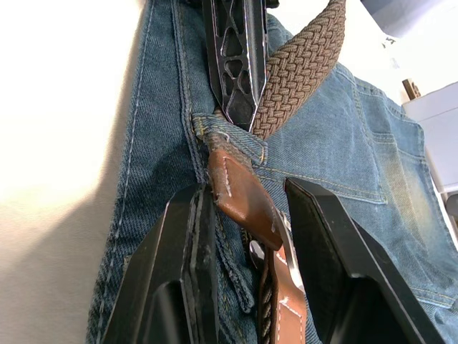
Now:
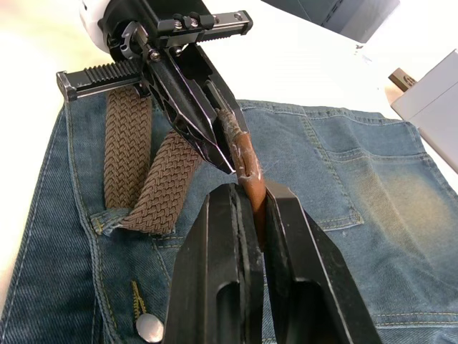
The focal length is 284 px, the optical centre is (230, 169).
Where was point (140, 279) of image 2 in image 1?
hidden
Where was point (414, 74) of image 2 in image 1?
[422, 84]
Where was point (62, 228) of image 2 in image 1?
[170, 111]
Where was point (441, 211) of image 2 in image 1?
[427, 211]
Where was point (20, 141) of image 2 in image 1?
out of view
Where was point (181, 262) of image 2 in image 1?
on the gripper
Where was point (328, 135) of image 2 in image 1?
[367, 112]
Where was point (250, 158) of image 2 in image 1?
moved
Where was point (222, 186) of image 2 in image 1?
on the gripper
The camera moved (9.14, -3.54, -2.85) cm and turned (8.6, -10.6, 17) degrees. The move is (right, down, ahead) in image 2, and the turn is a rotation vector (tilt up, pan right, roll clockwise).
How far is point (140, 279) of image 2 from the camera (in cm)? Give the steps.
Same point in image 1: hidden, so can't triangulate
Depth: about 15.6 cm
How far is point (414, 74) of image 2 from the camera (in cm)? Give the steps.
Same point in image 1: (422, 84)
Lens distortion: small
With the camera's turn undone = (422, 84) rotated by (-8.6, 10.6, -17) degrees = (464, 55)
Parallax in x = 464 - 414 = 50 px
Pixels from centre = 464 - 230 = 234 px
Depth = (focal length * move right - pixels from centre * move ahead) / parallax = (284 * 9.14 - 234 * (-2.85)) / 50 = (2595.76 - (-666.9)) / 50 = 3262.66 / 50 = 65.3 cm
